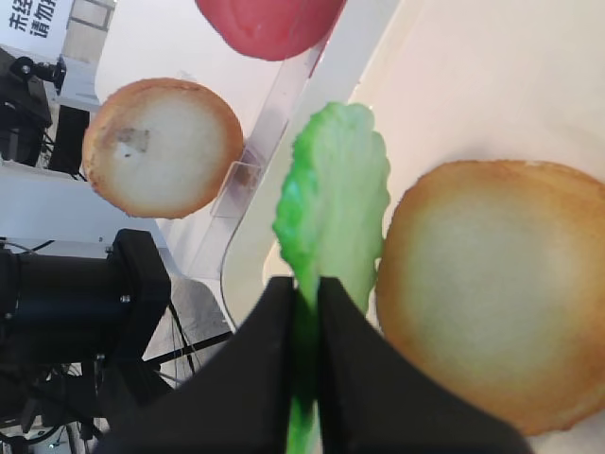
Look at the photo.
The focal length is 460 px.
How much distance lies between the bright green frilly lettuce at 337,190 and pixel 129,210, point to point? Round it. 20 centimetres
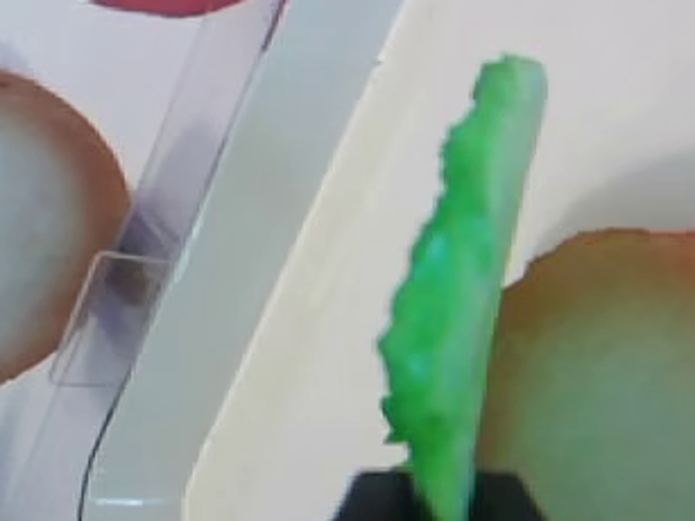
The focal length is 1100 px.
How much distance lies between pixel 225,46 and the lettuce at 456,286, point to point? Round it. 21 centimetres
